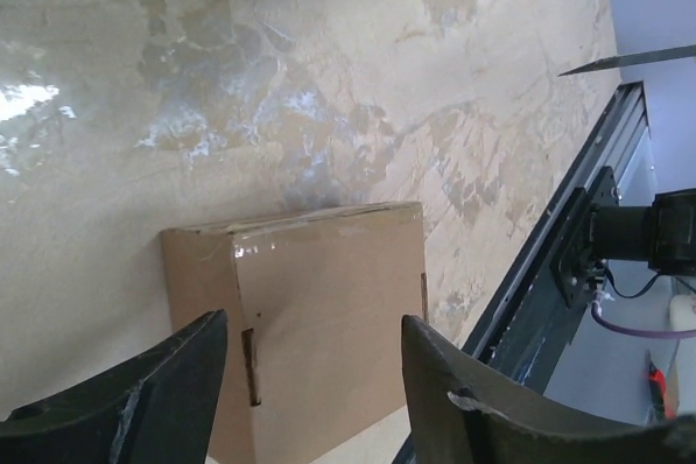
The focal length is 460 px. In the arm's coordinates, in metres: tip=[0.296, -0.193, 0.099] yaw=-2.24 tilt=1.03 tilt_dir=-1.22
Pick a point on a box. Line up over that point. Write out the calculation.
Box: pixel (315, 289)
Where the gripper would land: (265, 311)
Gap right in the image ≈ 0.024 m
Gap up in the image ≈ 0.006 m
Image right, in the arm's axes = (cos(yaw), sin(yaw)) = (cos(-2.24), sin(-2.24)) = (-0.620, -0.784)
Image up, in the arm's axes = (-sin(yaw), cos(yaw)) = (0.784, -0.620)
Move = gap right · image right + gap up · image up = 0.024 · (-0.620, -0.784) + 0.006 · (0.784, -0.620) = (-0.010, -0.023) m
New position = tip + move = (0.296, -0.193) + (-0.010, -0.023) = (0.286, -0.216) m
Distance to move = √((-0.010)² + (-0.023)²) = 0.025 m
Lined up to begin with (within 0.02 m)? 0.025 ≥ 0.02, so no
